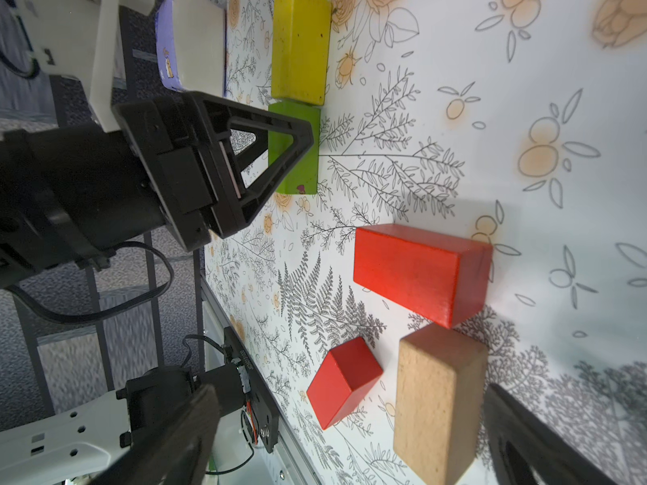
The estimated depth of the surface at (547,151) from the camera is 3.7 inches.
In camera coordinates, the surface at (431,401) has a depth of 4.5 inches.
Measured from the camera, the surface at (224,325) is 20.3 inches away.
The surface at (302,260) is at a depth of 9.9 inches.
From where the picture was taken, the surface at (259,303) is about 14.1 inches away.
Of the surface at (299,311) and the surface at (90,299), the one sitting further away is the surface at (90,299).
